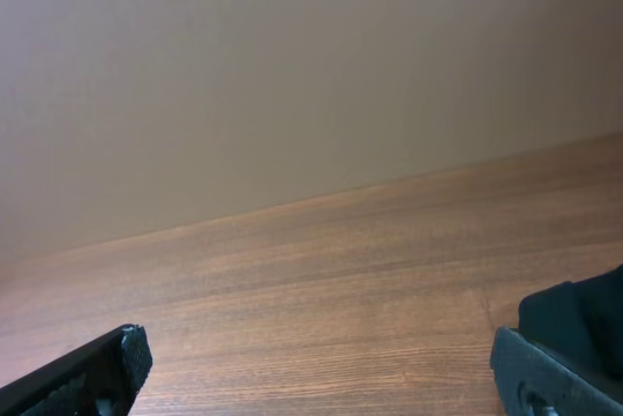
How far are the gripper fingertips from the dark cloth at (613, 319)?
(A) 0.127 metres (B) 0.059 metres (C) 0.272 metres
C
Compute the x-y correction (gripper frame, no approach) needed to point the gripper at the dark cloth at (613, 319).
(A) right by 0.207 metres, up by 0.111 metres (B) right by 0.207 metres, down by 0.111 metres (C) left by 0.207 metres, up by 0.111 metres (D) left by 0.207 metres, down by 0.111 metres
B
